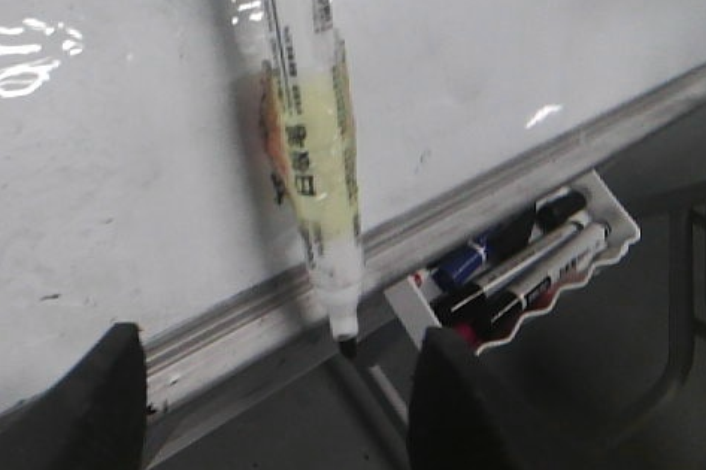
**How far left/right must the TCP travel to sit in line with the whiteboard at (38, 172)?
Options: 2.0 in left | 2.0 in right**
2.0 in left

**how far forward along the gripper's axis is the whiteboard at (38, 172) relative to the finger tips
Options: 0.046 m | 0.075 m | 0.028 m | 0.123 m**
0.046 m

